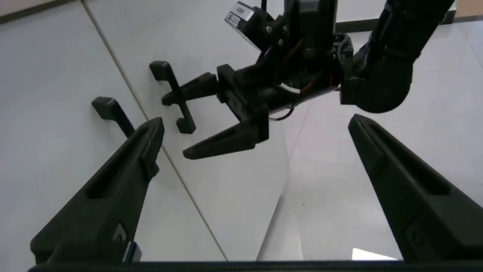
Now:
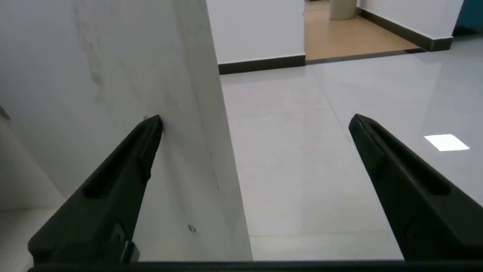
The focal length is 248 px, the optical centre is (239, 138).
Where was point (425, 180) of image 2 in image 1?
on the gripper
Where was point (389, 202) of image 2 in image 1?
on the gripper
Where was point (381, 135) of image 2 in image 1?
on the gripper
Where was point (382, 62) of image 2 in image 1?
out of view
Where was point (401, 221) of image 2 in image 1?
on the gripper
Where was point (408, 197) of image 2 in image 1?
on the gripper
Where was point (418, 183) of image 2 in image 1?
on the gripper
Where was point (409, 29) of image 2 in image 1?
out of view
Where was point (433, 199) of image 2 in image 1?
on the gripper
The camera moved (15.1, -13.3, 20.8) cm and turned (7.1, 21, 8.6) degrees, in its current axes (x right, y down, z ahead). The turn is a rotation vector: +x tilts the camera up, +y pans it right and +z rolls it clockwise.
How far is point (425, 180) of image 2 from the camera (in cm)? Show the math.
In image 1: it moves with the camera, so can't triangulate
Depth ≈ 8.4 cm
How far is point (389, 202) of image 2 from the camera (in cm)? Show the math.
In image 1: it moves with the camera, so can't triangulate
Depth ≈ 9.4 cm
